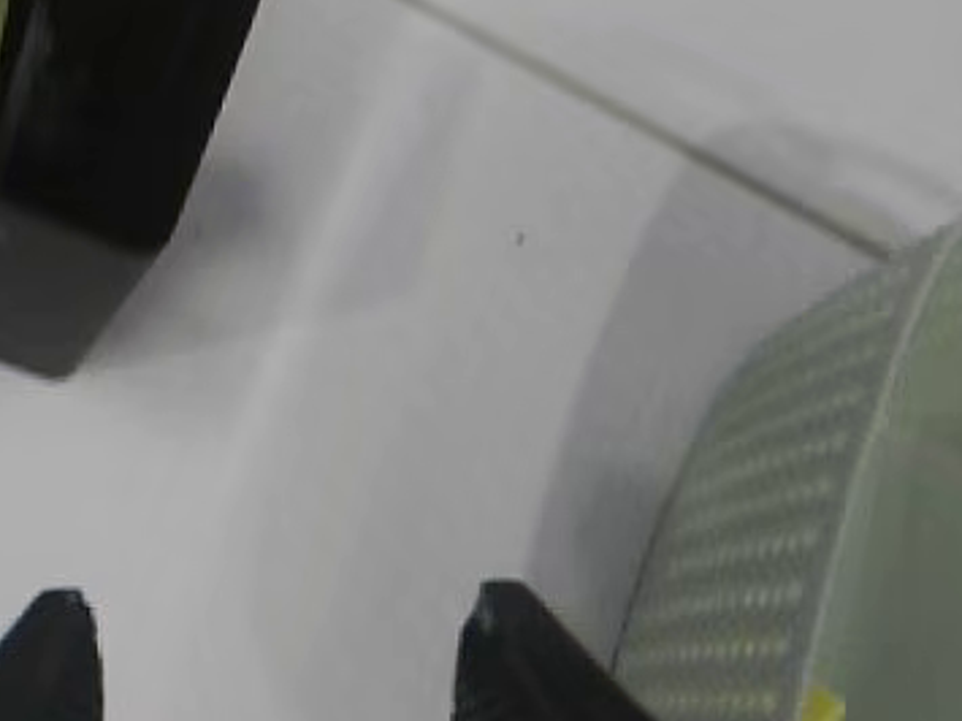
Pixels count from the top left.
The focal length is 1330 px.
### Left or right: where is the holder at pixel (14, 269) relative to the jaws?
left

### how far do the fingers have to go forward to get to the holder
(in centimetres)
approx. 12 centimeters

